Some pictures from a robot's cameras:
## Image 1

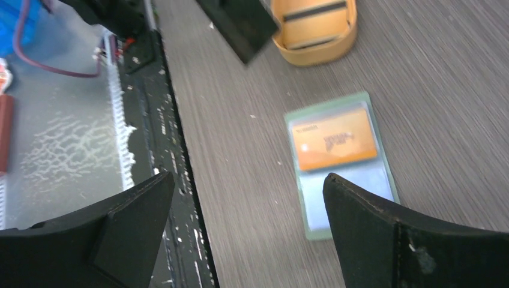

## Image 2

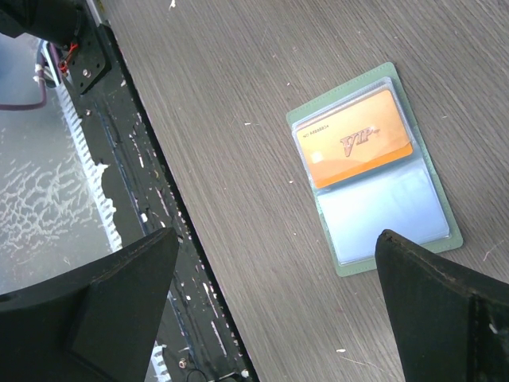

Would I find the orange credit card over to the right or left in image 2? right
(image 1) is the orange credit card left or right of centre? right
